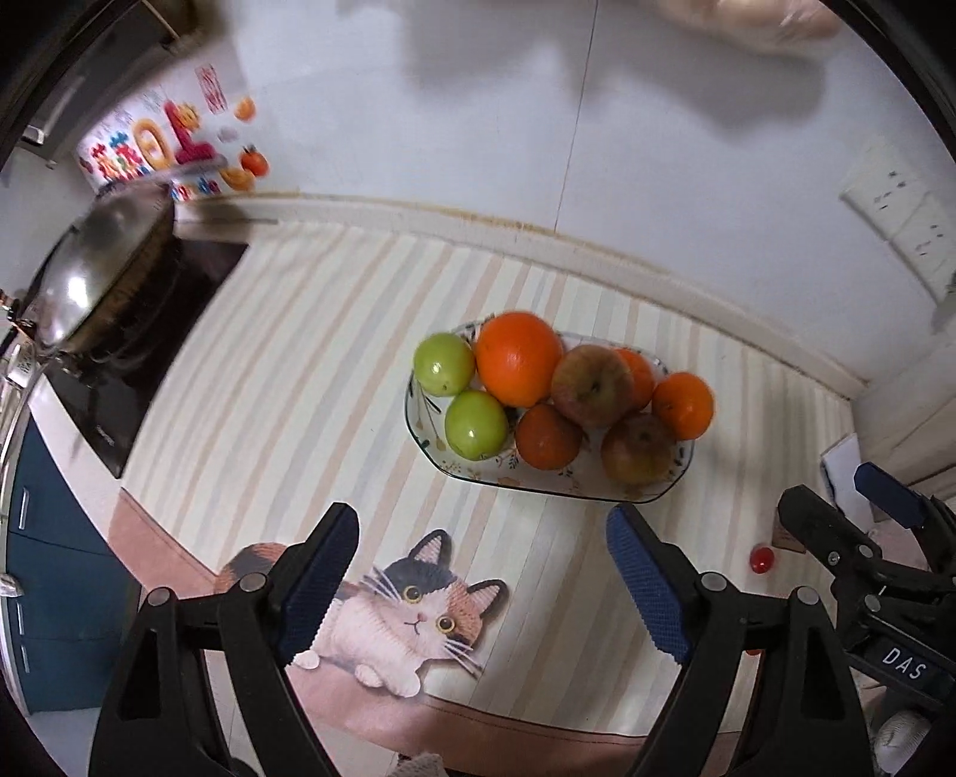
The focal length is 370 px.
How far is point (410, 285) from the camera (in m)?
0.414
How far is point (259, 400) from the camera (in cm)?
35.5
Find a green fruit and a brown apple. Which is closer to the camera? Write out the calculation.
Green fruit: pixel (476, 424), depth ≈ 29.0 cm
Brown apple: pixel (592, 384), depth ≈ 25.4 cm
Compare the depths: 25.4 < 29.0
Closer: brown apple
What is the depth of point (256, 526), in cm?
30.3
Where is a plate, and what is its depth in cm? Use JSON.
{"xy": [582, 479], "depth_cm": 31.6}
